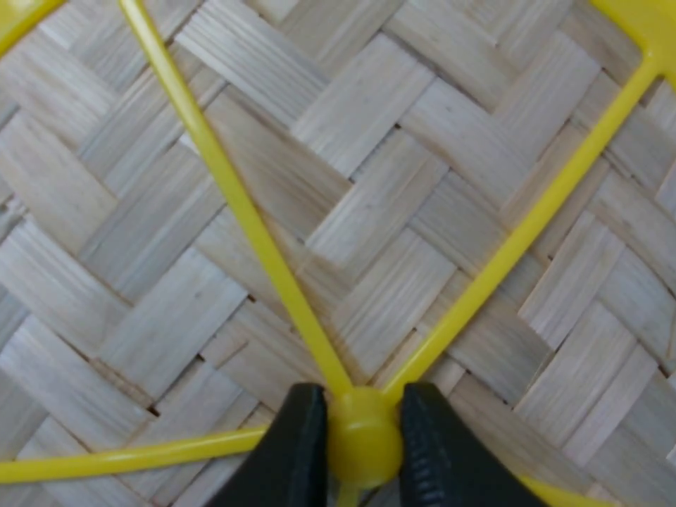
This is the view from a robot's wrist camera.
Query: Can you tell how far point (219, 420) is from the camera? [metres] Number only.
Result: 0.105
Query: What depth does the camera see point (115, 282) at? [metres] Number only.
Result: 0.105
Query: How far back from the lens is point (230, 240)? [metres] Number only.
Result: 0.106
